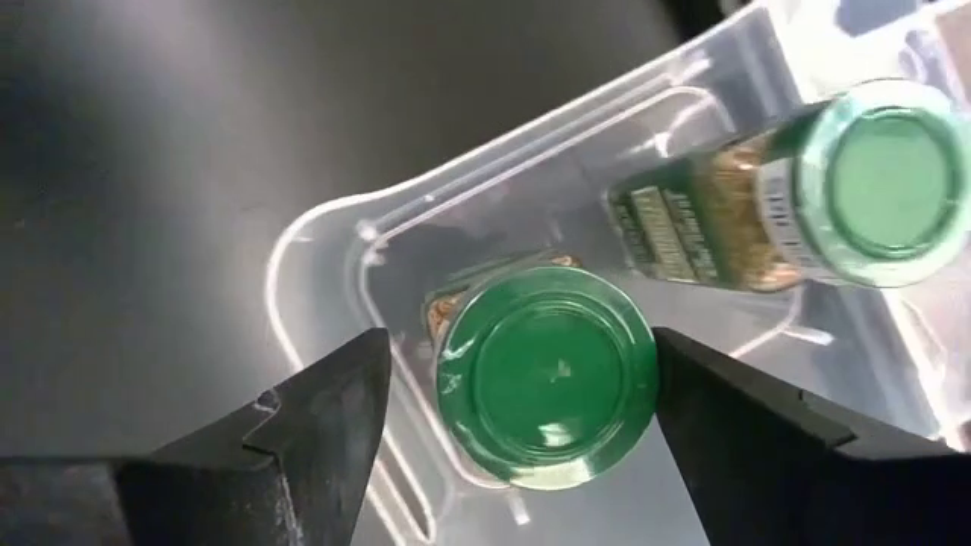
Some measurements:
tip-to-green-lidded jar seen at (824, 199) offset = 6 centimeters to the right / 3 centimeters up / 0 centimeters forward
